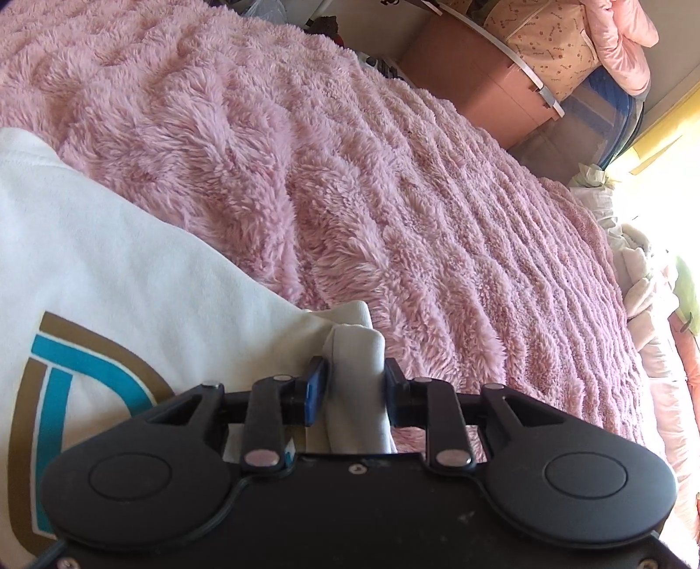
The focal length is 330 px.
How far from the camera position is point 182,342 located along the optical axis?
5.18 inches

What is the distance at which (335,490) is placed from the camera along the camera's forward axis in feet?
0.171

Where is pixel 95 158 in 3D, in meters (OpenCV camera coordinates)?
(-0.155, -0.074, 0.133)

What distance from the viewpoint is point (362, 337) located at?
13.5cm

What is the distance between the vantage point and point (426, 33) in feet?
3.418

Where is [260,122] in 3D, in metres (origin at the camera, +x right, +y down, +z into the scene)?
(-0.080, -0.130, 0.230)

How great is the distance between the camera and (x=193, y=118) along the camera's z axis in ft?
0.588

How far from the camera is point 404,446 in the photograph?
17.2 cm

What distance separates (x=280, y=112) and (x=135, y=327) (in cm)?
22.5

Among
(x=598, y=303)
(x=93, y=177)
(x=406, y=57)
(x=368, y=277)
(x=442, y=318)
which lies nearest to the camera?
(x=93, y=177)

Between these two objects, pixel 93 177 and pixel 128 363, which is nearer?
pixel 128 363

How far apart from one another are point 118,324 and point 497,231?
16.30 inches

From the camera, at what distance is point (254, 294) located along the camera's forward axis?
15.9 centimetres

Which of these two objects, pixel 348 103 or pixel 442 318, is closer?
pixel 442 318

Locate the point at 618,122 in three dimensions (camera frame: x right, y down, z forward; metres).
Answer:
(0.984, -0.621, 0.836)

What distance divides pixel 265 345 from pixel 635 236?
1319mm

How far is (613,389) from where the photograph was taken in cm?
46.1

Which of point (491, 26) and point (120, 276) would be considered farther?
point (491, 26)

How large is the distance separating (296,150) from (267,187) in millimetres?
76

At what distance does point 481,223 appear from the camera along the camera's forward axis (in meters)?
0.398

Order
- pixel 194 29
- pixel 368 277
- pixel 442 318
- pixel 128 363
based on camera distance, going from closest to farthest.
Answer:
pixel 128 363, pixel 368 277, pixel 442 318, pixel 194 29

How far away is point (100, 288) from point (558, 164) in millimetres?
1393

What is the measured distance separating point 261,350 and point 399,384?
72mm
